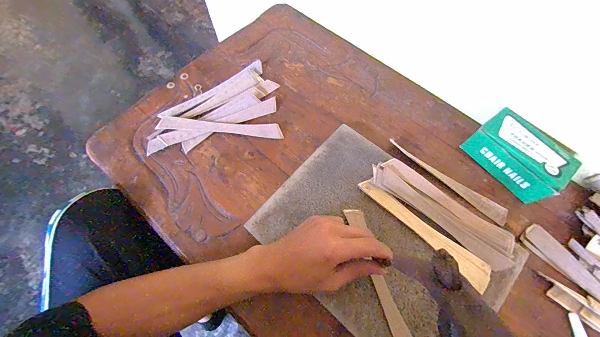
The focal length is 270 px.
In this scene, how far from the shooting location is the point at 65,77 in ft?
3.099

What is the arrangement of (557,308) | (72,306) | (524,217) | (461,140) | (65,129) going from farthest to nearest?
1. (65,129)
2. (461,140)
3. (524,217)
4. (557,308)
5. (72,306)

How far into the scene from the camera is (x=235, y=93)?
1.458 ft

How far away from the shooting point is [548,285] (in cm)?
34.0

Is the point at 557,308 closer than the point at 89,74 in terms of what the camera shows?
Yes

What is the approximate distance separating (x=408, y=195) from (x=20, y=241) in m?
1.033

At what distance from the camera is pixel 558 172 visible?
34.6cm

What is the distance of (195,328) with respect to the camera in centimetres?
66.1

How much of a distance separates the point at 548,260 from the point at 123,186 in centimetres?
58.6

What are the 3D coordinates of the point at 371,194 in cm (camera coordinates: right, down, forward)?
(9.6, 3.6, 36.5)

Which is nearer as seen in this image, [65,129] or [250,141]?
[250,141]

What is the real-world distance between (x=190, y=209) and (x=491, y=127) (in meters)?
0.441

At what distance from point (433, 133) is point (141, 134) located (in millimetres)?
461

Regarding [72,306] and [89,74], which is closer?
[72,306]

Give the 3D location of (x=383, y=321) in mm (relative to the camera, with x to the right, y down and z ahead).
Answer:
(95, 174, 306)

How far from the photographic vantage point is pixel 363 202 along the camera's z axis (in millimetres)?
366

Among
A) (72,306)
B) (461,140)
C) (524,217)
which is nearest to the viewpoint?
(72,306)

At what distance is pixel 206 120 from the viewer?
0.421 m

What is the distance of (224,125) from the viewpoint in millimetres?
424

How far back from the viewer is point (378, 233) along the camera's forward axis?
0.348 m

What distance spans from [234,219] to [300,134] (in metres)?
0.161

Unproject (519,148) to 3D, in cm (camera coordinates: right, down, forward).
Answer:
(29.9, -2.7, 36.6)

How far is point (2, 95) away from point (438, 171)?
1.344 metres
